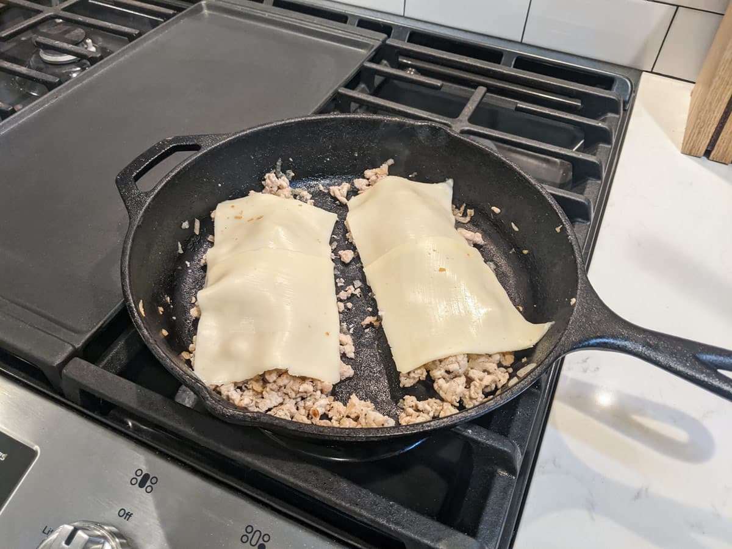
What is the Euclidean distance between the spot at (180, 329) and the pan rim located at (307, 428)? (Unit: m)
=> approximately 0.187 metres
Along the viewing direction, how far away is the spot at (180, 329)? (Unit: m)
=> approximately 0.596 metres
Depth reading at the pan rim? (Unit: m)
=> approximately 0.460 metres
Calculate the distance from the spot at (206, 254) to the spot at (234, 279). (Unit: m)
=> approximately 0.071 metres
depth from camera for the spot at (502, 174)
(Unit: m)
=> approximately 0.657 metres
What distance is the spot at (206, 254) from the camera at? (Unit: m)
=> approximately 0.654 metres
